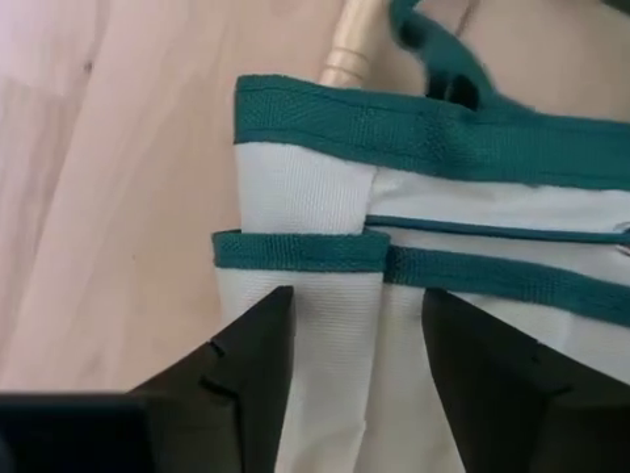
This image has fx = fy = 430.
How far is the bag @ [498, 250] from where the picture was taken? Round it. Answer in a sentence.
The distance from the camera to the bag @ [498, 250] is 0.12 meters.

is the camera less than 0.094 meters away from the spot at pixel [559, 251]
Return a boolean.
false

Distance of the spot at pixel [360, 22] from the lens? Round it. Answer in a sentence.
In this image, the depth of the spot at pixel [360, 22] is roughly 0.15 meters.

